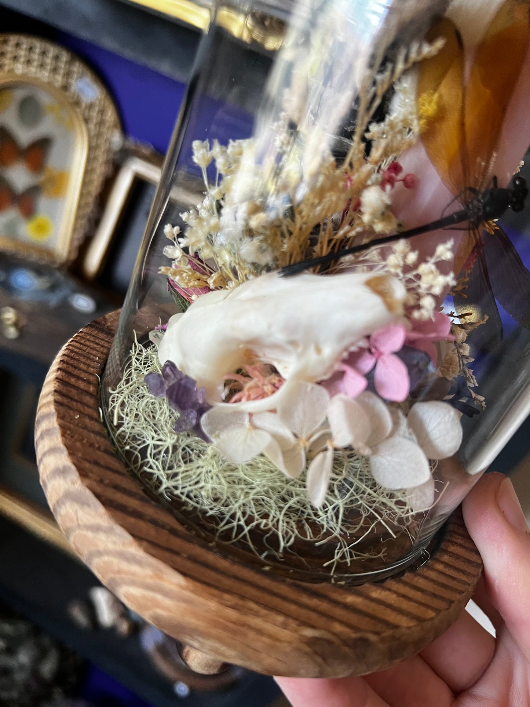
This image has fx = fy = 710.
The estimated distance from the orange dragonfly wing near (443, 106) to the point at (196, 568) is 11.4 cm.
Relative to the camera, the purple amethyst crystal near (180, 397) sits at a depth of 16.7 cm.
From the wooden base near (212, 578) to the purple amethyst crystal near (180, 397) it is 4.2 cm.
The camera sees the wooden base near (212, 578) at a depth of 15.7 cm.
